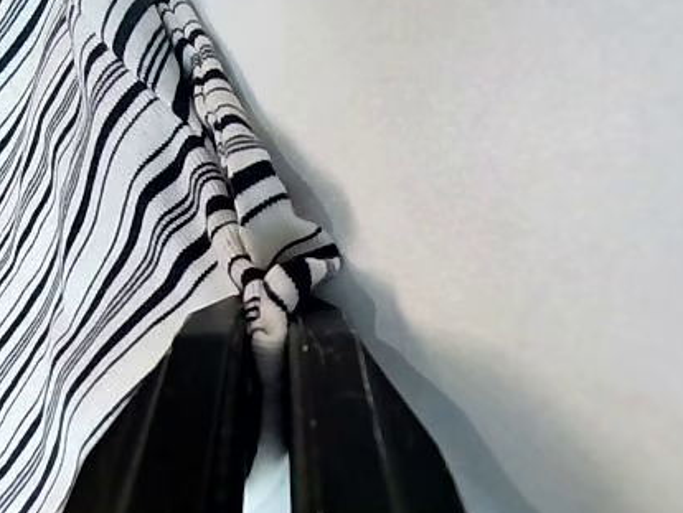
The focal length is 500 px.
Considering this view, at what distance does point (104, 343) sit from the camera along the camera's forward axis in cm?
11.8

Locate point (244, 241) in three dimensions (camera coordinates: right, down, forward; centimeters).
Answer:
(-1.8, -0.3, 9.4)

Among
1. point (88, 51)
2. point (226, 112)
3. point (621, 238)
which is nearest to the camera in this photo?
point (621, 238)

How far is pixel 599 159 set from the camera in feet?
0.258

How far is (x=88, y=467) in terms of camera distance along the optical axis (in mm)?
57

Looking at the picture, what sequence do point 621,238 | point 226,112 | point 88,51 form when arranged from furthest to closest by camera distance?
point 88,51, point 226,112, point 621,238

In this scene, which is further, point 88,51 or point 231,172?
point 88,51

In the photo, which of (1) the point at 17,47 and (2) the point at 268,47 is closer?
(2) the point at 268,47

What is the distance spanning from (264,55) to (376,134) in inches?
1.55

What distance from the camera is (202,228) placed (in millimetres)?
104

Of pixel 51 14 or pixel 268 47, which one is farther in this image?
pixel 51 14

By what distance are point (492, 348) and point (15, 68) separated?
208mm

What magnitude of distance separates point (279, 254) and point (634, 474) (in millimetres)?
61

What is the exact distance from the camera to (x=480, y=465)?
3.07 inches

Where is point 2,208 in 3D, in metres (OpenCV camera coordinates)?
(-0.128, -0.018, 0.178)

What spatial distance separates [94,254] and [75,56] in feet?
0.226

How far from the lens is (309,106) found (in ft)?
0.358

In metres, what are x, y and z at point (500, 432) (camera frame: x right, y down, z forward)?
(0.024, 0.027, 0.077)

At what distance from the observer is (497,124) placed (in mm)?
87

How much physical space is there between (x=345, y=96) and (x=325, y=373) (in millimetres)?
61

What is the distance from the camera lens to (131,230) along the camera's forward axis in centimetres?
12.0

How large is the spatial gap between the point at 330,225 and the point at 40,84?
142 mm

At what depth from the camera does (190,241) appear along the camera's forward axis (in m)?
0.106
